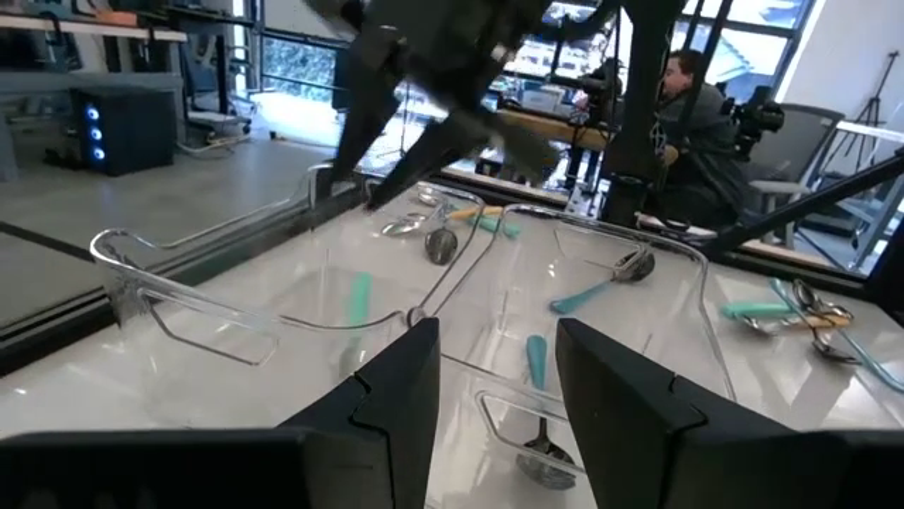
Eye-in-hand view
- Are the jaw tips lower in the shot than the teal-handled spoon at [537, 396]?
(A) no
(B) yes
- A
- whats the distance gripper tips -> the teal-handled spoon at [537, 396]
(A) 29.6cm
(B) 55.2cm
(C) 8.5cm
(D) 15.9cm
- C
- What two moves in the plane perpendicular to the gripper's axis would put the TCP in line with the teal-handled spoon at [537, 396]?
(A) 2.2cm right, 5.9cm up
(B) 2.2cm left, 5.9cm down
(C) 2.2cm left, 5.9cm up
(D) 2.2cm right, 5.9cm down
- D
